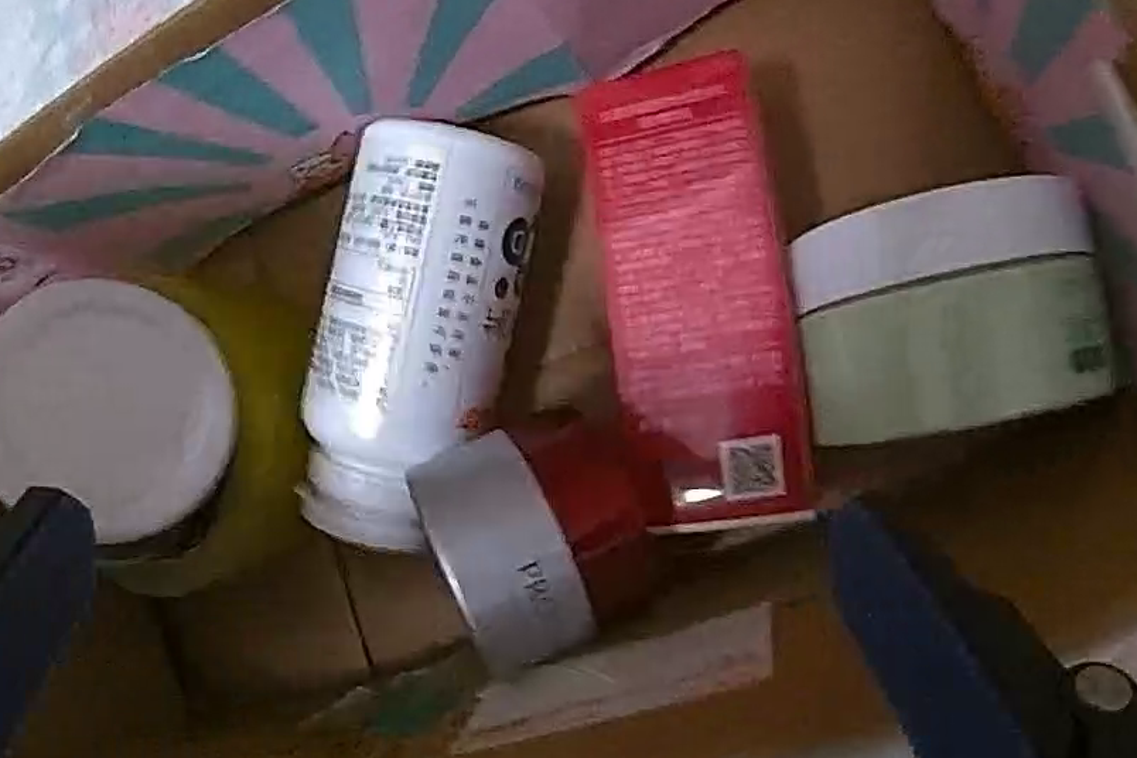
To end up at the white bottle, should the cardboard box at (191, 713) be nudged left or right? Right.
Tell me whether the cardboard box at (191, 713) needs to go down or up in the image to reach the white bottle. Up.
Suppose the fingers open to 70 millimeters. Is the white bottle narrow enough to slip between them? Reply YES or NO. YES.
